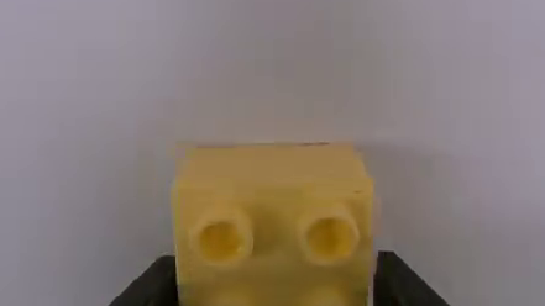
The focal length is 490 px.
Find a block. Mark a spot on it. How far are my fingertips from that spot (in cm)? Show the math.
Where the fingertips would meet: pixel (279, 281), depth: about 9.5 cm
Block: pixel (272, 231), depth: about 7.6 cm
Ahead = object depth - fingertip depth = 7.6 - 9.5 = -1.9 cm
Right of the fingertips: about -0.1 cm
Down from the fingertips: about -1.5 cm
Distance = sqrt(ahead^2 + right^2 + down^2) = sqrt((-1.9)^2 + (-0.1)^2 + (-1.5)^2) = 2.4 cm
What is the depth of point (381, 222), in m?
0.099
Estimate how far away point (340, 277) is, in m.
0.079
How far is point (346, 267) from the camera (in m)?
0.078
